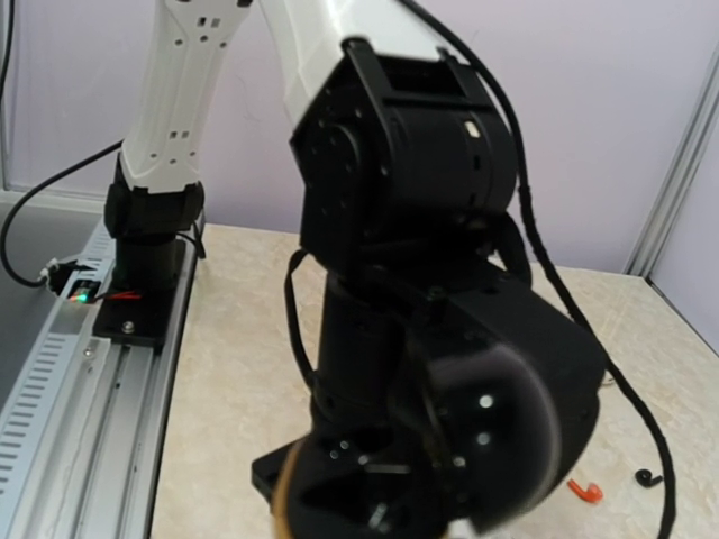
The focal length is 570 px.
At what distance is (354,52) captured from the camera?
0.658 feet

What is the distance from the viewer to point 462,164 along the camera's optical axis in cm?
20.8

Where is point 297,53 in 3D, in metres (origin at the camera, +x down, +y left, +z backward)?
(-0.089, 0.023, -0.227)

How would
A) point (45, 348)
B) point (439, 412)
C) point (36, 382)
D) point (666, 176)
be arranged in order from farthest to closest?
point (666, 176)
point (45, 348)
point (36, 382)
point (439, 412)

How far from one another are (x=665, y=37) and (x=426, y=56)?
729 millimetres

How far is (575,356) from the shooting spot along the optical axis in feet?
0.574

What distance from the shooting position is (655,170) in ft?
2.857

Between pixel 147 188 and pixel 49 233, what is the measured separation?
0.827 ft

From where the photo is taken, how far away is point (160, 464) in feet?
1.355

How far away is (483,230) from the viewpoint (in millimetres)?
237

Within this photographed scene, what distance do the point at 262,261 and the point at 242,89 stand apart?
8.94 inches

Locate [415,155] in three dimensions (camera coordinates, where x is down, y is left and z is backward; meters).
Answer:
(-0.039, -0.021, -0.195)

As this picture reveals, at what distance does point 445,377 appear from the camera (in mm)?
181

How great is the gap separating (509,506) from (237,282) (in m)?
0.506

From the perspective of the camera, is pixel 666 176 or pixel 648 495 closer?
pixel 648 495

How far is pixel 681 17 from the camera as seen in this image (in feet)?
2.426

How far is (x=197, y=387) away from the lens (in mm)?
484

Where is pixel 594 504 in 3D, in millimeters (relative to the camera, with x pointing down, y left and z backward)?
(202, -207, -450)

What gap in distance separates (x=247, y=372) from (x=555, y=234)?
594mm

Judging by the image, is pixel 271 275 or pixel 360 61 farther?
pixel 271 275

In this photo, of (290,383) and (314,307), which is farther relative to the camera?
(314,307)

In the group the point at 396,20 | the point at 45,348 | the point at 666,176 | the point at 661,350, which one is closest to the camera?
the point at 396,20

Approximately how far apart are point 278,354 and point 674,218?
28.38 inches
